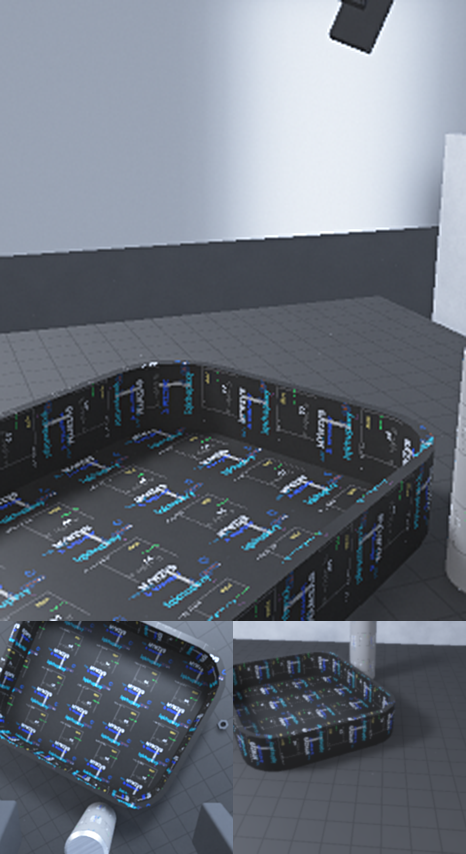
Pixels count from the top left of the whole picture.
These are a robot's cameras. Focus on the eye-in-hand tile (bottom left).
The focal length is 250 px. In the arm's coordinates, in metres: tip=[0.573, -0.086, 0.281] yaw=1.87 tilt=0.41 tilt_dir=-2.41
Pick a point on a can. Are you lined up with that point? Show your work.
Can: pixel (91, 838)
Going straight down, the gripper lands at: (126, 761)
Offset right in the picture ≈ -0.033 m
Offset up in the picture ≈ -0.079 m
Picture right, in the arm's axes = (cos(yaw), sin(yaw)) = (cos(1.87), sin(1.87)) = (-0.295, 0.956)
Picture up, in the arm's axes = (-sin(yaw), cos(yaw)) = (-0.956, -0.295)
Move = offset right × picture right + offset up × picture up = -0.033 × (-0.295, 0.956) + (-0.079) × (-0.956, -0.295) = (0.085, -0.008) m
Goal = tip + move = (0.573, -0.086) + (0.085, -0.008) = (0.658, -0.094) m
Length of the move = √(0.085² + (-0.008)²) = 0.085 m
Lined up (within 0.02 m)? 0.085 ≥ 0.02, so no
